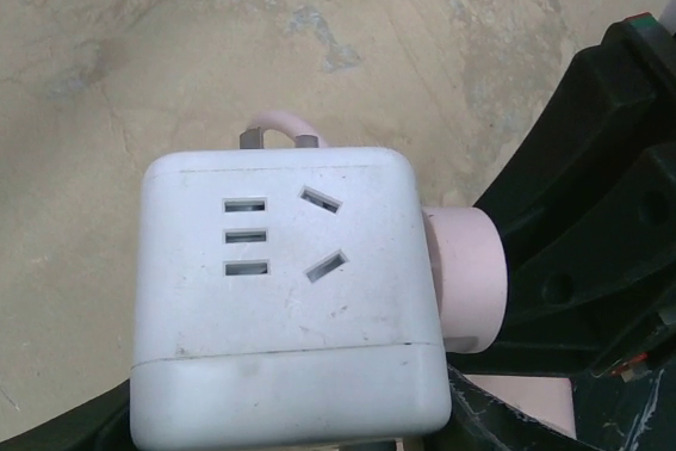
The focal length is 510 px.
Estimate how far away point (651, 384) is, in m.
0.352
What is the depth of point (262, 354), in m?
0.090
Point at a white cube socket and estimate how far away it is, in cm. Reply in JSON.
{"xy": [291, 362], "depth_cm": 8.9}
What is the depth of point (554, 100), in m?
0.135
